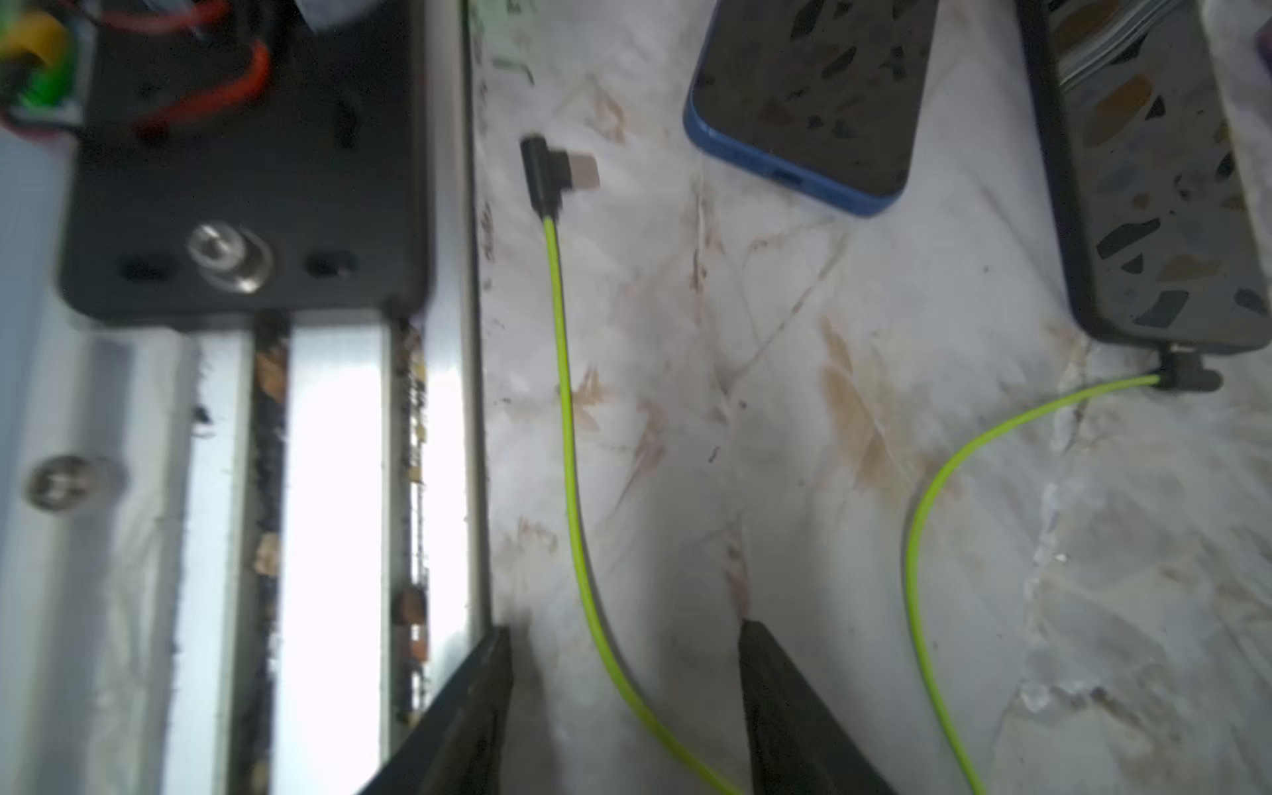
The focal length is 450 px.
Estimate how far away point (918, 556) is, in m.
0.119
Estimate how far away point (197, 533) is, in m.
0.095
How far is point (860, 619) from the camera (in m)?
0.113
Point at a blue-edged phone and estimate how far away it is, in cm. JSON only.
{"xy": [805, 95], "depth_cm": 13.6}
